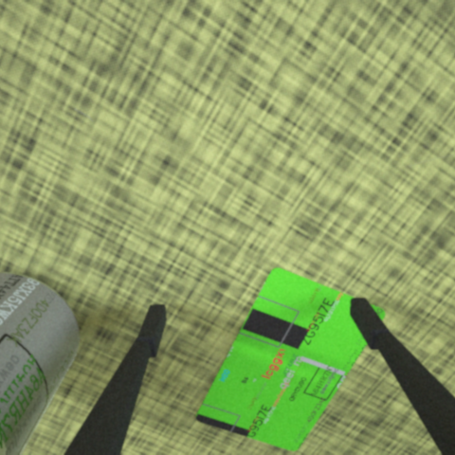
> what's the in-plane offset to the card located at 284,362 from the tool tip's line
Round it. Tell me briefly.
1cm to the right and 3cm down in the tool frame.
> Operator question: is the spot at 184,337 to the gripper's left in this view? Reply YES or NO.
YES
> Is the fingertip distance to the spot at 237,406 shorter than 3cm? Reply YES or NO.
NO
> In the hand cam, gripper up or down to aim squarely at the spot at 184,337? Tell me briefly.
Down, toward the spot at 184,337.
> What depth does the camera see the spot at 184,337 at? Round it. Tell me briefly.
Looks like 17cm.
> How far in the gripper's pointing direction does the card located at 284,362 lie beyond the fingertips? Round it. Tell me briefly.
1cm ahead.
